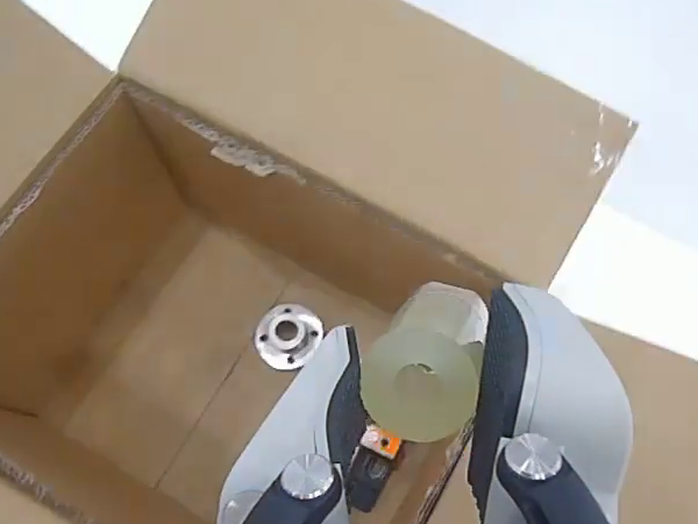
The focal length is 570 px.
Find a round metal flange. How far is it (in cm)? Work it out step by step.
Pixel: (290, 330)
Opposite edges: (268, 364), (306, 307)
Apparent span = sqrt((306 - 268)^2 + (364 - 307)^2) = 69 px
Actual span ≈ 5.5 cm
Depth = focal length * actual span / apparent span = 570 * 5.5 / 69 = 45.4 cm
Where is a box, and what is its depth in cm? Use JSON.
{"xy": [41, 253], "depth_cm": 36.3}
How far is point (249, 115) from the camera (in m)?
0.346
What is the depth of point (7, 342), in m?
0.372
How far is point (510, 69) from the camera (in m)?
0.339
